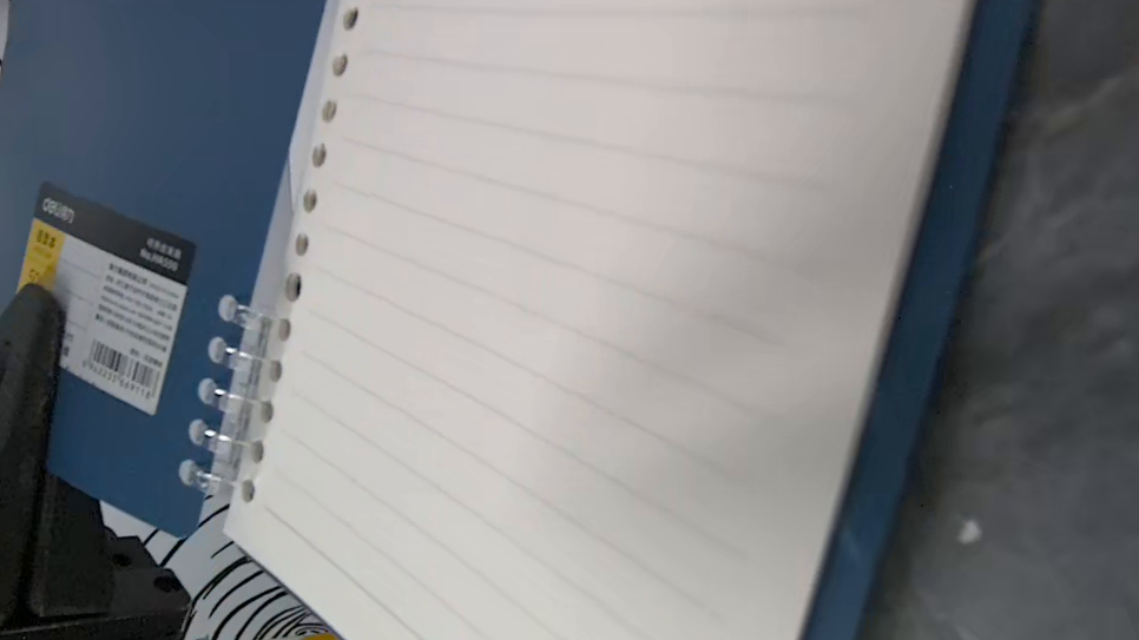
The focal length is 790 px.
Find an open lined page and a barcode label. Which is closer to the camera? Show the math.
Open lined page: at (607, 252), depth ≈ 12.6 cm
Barcode label: at (130, 294), depth ≈ 19.8 cm
Comparison: 12.6 < 19.8
Answer: open lined page
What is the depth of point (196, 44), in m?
0.19
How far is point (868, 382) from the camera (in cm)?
9.5
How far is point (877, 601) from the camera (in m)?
0.10
